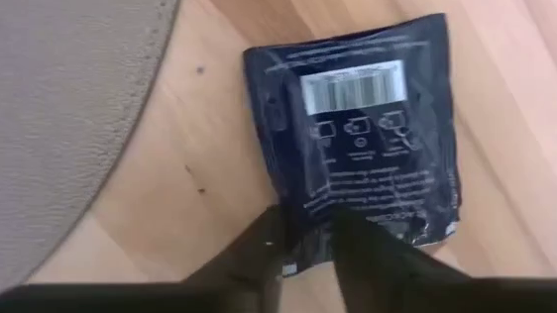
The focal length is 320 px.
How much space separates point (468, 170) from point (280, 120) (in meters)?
0.068

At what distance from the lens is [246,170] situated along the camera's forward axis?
0.102m

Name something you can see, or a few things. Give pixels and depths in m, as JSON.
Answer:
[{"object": "dark navy tea sachet", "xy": [372, 131], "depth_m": 0.092}, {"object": "round grey mat", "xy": [55, 91], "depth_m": 0.092}, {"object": "worktop", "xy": [520, 100], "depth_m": 0.106}]

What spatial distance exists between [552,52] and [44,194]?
0.167m

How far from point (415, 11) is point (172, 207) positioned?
97 millimetres

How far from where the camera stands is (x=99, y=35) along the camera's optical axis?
0.091 m

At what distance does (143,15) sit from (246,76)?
1.34 inches

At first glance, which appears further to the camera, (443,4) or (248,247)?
(443,4)

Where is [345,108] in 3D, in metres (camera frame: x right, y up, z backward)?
(0.019, 0.013, -0.090)

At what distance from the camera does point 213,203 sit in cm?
10.3

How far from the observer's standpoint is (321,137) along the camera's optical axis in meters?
0.091

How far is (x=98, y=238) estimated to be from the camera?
0.101 metres

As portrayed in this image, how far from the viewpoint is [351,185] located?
0.094 metres

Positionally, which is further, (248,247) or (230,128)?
(230,128)

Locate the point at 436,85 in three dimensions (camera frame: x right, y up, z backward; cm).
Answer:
(4.6, 2.1, -9.3)

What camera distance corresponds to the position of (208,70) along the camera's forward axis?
97mm

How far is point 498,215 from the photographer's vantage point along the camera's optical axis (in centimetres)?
11.2

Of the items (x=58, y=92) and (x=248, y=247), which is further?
(x=58, y=92)
